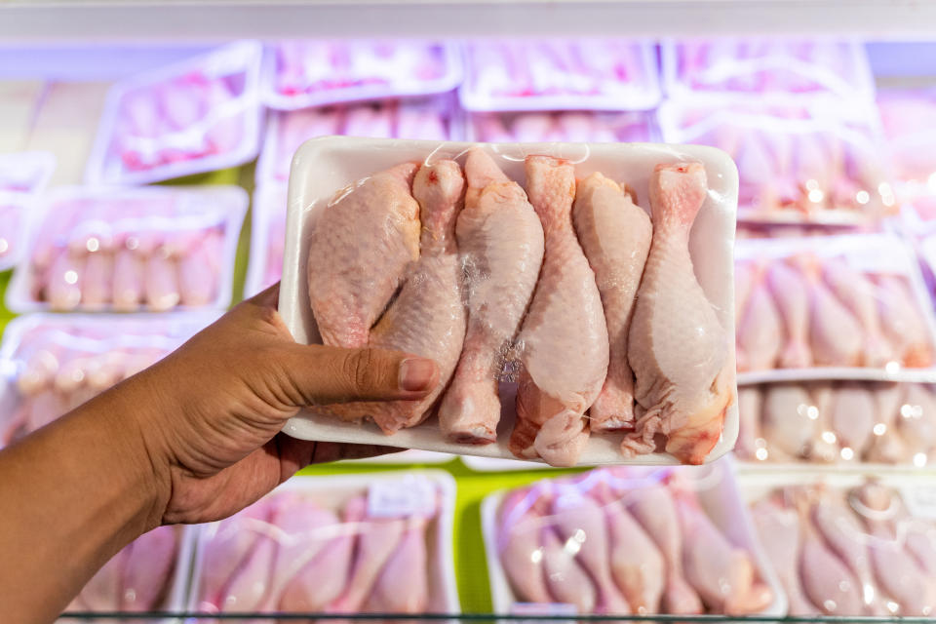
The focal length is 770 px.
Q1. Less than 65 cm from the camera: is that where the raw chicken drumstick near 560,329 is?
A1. Yes

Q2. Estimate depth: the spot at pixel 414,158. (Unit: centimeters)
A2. From the viewpoint of this photo, the spot at pixel 414,158 is 40.4 cm away.

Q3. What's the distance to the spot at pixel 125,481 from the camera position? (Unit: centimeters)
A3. The distance between the lens and the spot at pixel 125,481 is 37.6 cm.

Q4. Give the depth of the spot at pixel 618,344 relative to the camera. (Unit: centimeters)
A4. Seen from the camera, the spot at pixel 618,344 lies at a depth of 37.2 cm.

